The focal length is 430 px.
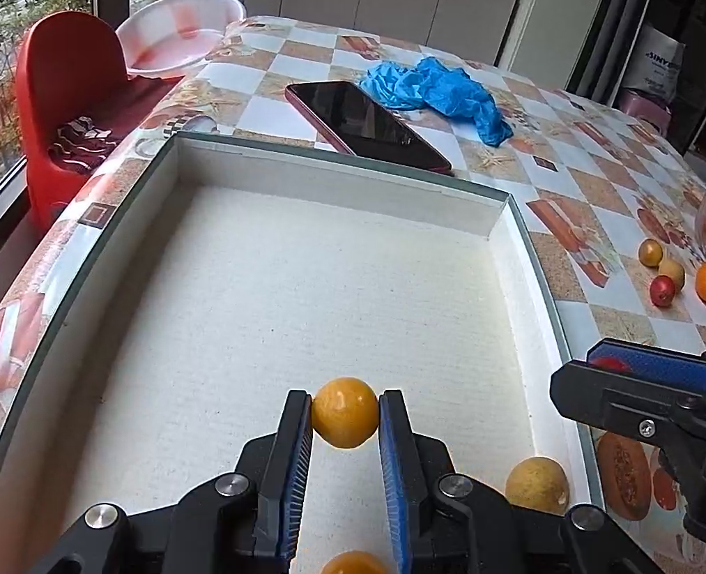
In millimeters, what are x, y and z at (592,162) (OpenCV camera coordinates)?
(277, -145, 429)

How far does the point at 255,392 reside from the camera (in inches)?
6.59

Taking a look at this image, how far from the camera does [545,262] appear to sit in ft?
0.899

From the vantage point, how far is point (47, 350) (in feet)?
0.410

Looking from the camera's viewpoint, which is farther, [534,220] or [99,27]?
[99,27]

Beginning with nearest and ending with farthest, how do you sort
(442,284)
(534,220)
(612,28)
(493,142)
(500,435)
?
(500,435) → (442,284) → (534,220) → (493,142) → (612,28)

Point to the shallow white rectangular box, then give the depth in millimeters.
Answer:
(342, 169), 247 millimeters

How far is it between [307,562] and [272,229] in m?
0.171

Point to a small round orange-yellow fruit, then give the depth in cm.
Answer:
[346,413], 11.2 cm

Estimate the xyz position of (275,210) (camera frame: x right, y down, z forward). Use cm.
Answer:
(-4.5, -4.5, 24.8)

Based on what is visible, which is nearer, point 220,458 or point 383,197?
point 220,458

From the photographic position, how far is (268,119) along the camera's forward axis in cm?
32.9

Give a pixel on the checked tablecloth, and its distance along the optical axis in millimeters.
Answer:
[586, 165], 416 millimeters

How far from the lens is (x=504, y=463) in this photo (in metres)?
0.166

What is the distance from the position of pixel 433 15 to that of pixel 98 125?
1.259m

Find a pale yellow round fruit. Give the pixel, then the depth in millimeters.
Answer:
(537, 486), 141 millimeters

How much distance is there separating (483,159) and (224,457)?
0.320 metres

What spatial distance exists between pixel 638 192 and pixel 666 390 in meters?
0.424

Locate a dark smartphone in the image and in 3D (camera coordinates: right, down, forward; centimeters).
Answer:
[366, 127], at (1.2, -13.0, 33.4)

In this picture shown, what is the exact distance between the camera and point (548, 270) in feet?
0.882

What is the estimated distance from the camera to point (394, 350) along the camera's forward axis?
0.196m

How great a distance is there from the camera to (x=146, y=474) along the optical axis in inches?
5.26
